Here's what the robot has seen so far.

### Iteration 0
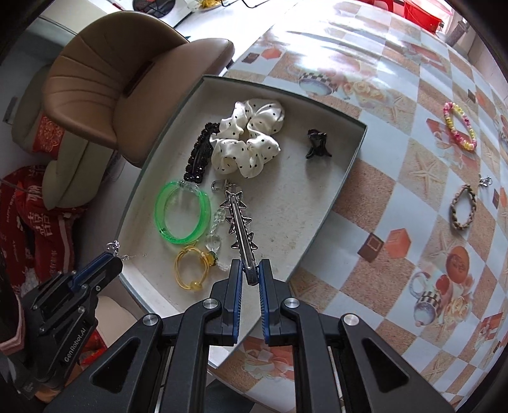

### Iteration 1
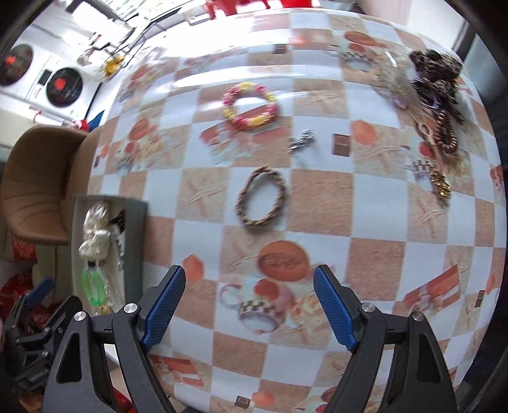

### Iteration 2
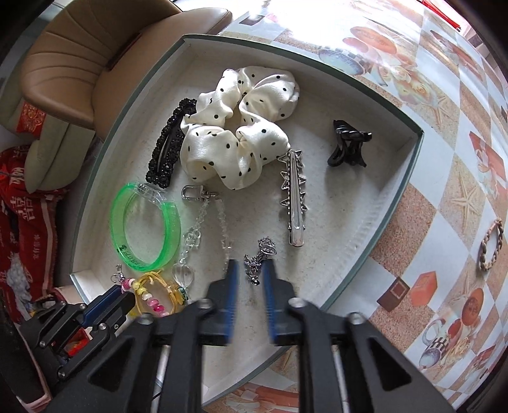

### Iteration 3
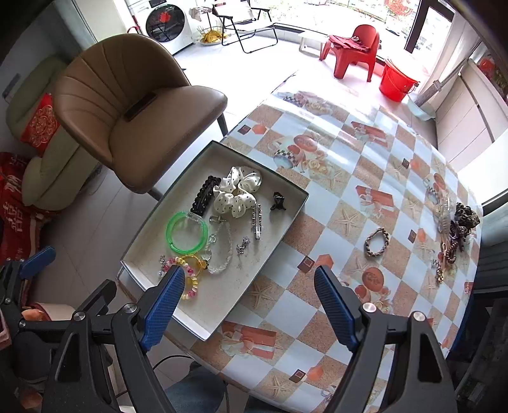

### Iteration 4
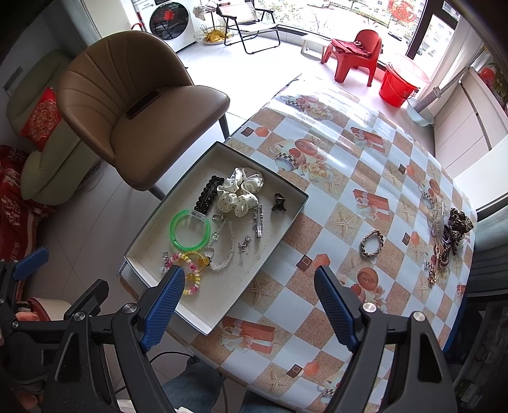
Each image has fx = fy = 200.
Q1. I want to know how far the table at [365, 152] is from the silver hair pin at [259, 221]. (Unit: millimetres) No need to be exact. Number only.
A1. 307

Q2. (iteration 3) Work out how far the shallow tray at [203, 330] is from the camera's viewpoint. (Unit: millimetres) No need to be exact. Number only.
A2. 283

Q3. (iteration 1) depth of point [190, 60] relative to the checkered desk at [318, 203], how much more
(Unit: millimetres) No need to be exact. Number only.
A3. 65

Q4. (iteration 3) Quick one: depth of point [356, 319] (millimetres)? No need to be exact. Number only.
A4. 70

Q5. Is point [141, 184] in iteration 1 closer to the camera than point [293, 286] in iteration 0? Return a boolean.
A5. False

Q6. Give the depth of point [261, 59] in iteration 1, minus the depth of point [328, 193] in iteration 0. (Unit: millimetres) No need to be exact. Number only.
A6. 32

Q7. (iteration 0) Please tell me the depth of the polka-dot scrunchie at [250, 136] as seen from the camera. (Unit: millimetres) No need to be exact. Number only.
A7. 186

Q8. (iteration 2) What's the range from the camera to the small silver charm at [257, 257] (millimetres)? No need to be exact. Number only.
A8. 130

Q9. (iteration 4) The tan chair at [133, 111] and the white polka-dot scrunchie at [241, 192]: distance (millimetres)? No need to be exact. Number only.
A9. 680

